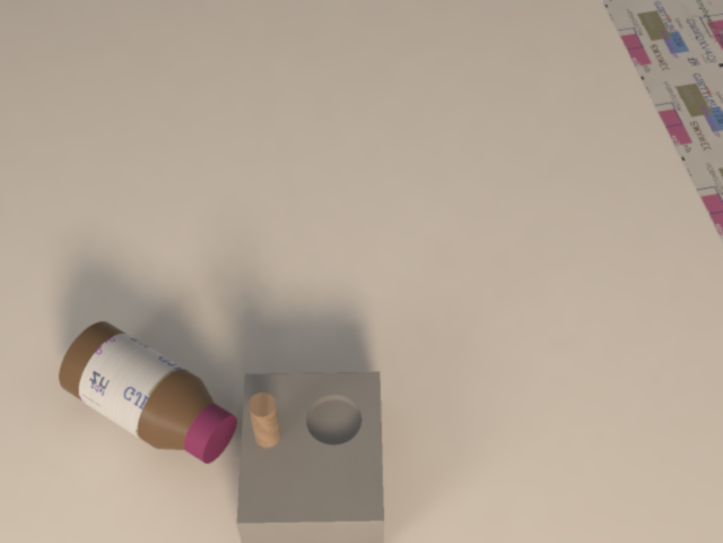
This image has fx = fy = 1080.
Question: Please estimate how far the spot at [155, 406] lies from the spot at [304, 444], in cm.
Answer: 8 centimeters.

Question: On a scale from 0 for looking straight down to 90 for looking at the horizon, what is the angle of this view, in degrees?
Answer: 35 degrees.

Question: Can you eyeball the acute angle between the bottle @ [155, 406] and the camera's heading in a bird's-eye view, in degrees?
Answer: 56 degrees.

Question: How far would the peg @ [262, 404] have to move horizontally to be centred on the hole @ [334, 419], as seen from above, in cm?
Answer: 4 centimeters.

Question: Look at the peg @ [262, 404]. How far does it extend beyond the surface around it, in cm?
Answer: 3 centimeters.

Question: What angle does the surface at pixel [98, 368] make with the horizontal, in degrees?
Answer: 24 degrees.

